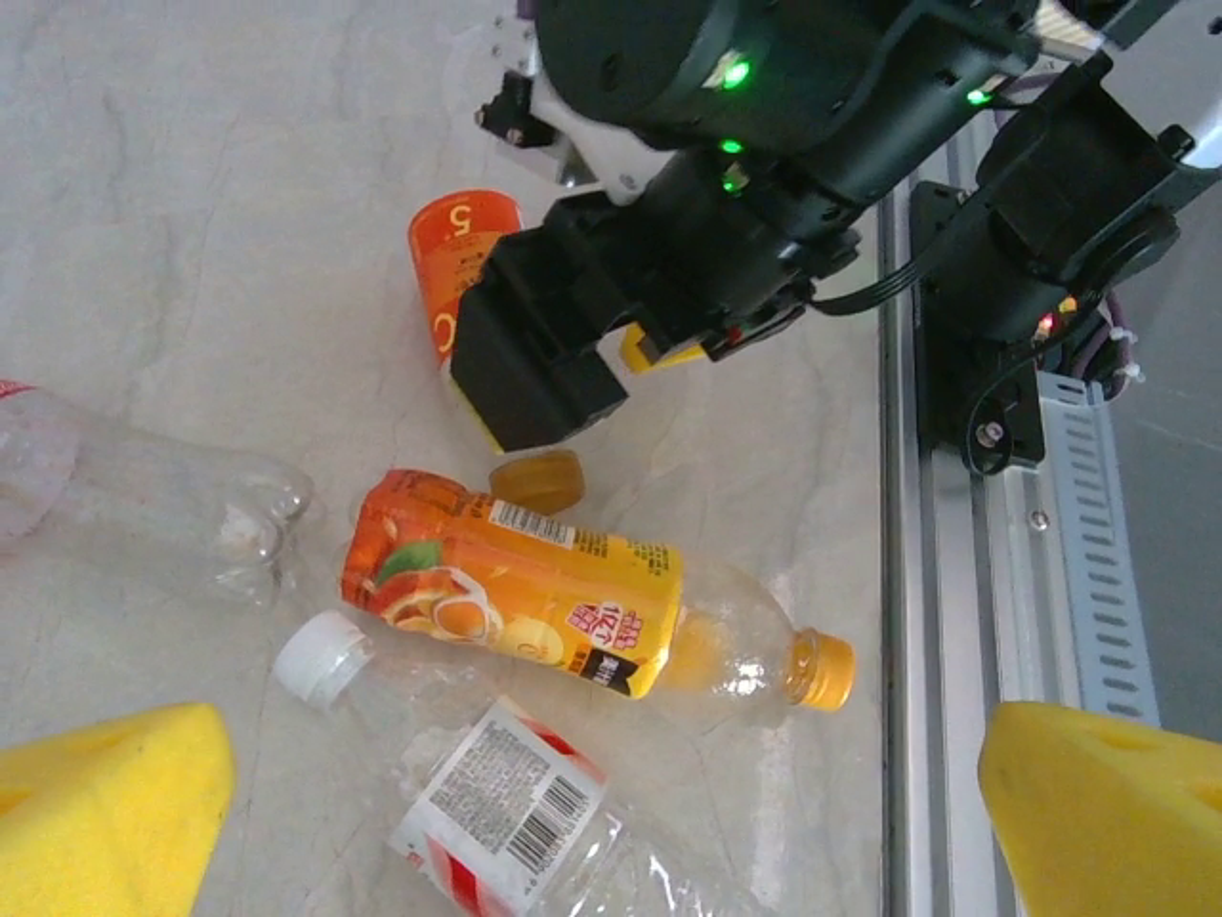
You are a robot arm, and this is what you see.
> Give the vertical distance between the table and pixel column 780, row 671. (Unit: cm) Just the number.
3.2
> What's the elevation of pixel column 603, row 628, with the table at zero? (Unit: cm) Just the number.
5.6
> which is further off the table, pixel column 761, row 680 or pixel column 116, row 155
pixel column 761, row 680
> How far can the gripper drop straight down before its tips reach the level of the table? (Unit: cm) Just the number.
22.9
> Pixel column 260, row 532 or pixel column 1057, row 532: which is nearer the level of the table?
pixel column 1057, row 532
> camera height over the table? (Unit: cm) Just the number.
32.6
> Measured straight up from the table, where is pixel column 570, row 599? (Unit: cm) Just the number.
5.9
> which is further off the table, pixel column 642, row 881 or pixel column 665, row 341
pixel column 665, row 341
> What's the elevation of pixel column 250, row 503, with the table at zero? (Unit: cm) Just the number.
5.4
